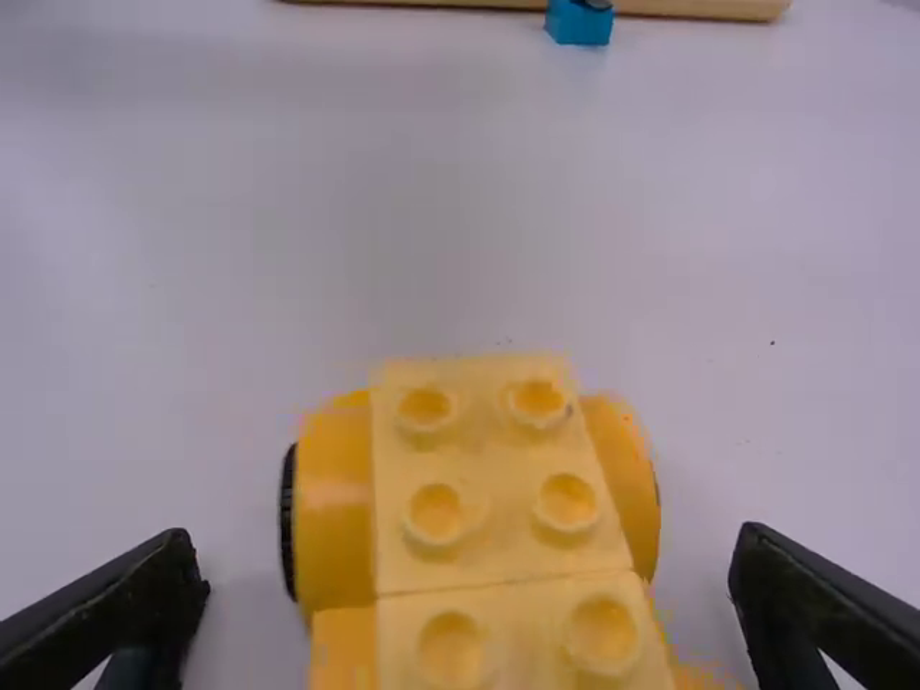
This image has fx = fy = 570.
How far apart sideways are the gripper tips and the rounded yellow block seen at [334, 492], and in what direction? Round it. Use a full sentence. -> To line the gripper up with the rounded yellow block seen at [334, 492], it needs to move 2 centimetres to the left.
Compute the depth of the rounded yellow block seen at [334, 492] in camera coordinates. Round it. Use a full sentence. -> The rounded yellow block seen at [334, 492] lies at roughly 8 centimetres from the camera.
